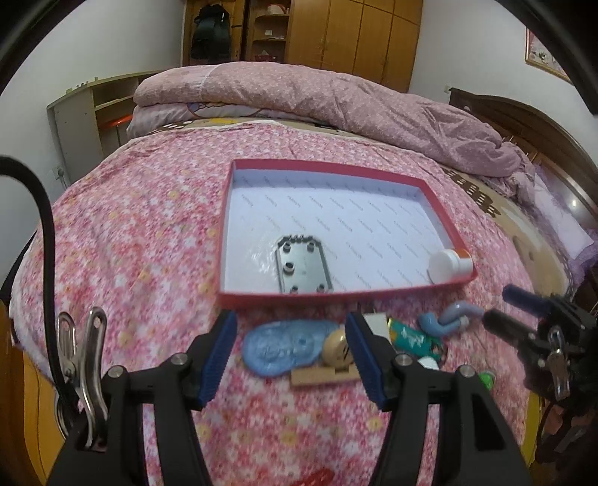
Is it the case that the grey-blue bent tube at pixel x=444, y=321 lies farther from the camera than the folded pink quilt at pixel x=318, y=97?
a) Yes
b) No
b
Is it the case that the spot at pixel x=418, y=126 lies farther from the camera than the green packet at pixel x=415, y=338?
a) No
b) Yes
b
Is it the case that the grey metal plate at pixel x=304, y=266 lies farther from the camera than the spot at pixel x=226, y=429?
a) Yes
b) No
a
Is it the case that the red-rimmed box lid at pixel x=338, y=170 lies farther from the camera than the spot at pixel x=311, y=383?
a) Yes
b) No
a
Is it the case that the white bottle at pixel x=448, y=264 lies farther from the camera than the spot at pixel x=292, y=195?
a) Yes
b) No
b
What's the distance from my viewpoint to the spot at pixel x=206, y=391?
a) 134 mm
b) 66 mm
b
